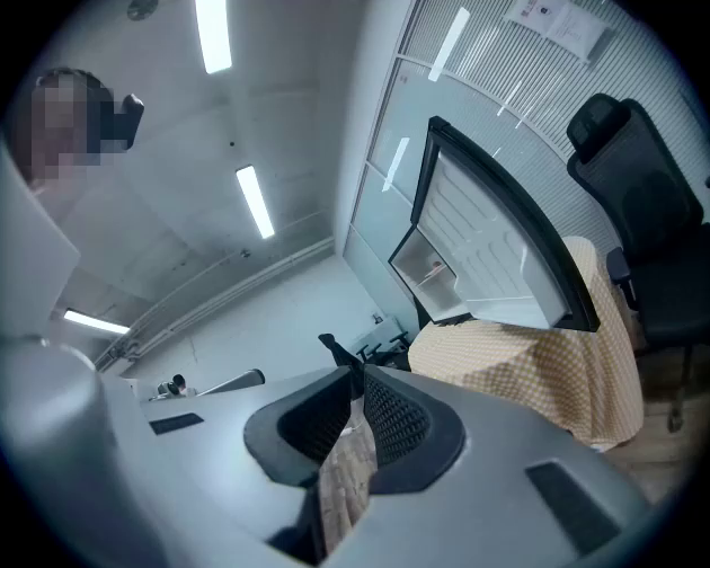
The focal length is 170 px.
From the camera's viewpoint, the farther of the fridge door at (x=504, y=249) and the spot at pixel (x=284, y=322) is the spot at pixel (x=284, y=322).
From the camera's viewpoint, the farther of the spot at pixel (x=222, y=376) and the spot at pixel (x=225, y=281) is the spot at pixel (x=225, y=281).
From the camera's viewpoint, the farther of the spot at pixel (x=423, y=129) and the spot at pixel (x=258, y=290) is the spot at pixel (x=258, y=290).
